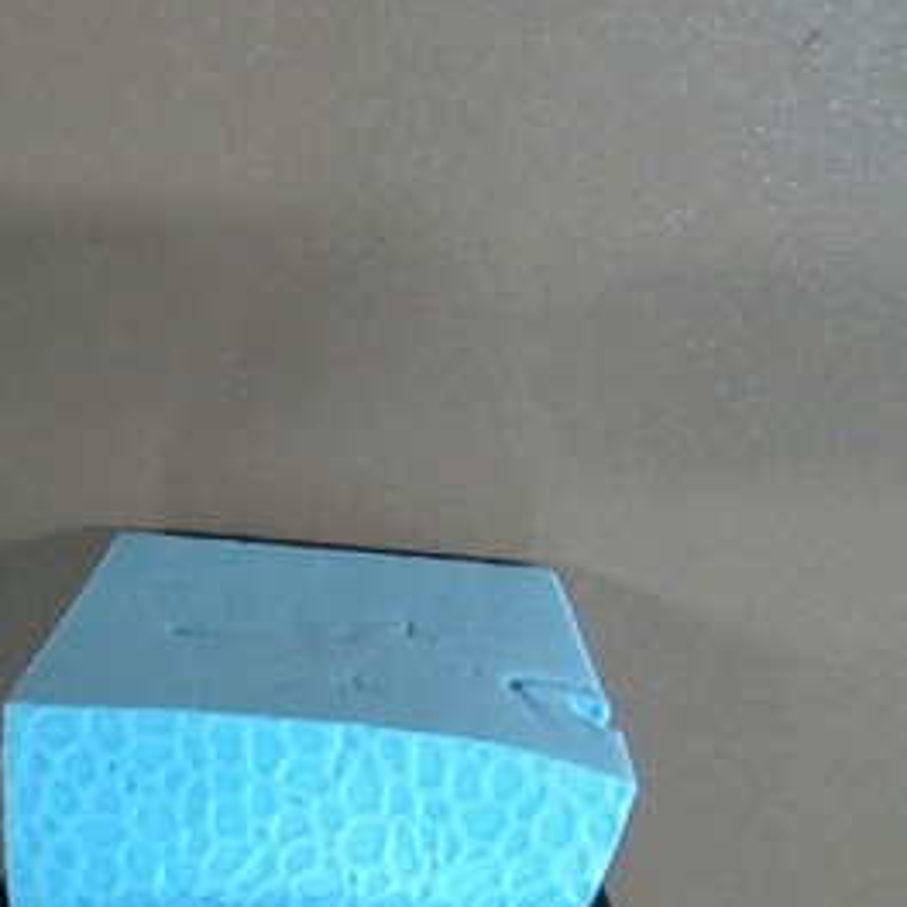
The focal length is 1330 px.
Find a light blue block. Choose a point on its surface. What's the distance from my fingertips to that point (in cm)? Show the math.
Where the fingertips would meet: at (305, 891), depth ≈ 16.4 cm
Light blue block: at (321, 781), depth ≈ 12.4 cm
Ahead = object depth - fingertip depth = 12.4 - 16.4 = -4.0 cm
Right of the fingertips ≈ 0.4 cm
Down from the fingertips ≈ -2.5 cm
Total distance = √(ahead² + right² + down²) = √((-4.0)² + 0.4² + (-2.5)²) = 4.7 cm
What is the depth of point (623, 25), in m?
0.173
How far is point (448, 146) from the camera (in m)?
0.176
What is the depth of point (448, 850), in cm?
12.5
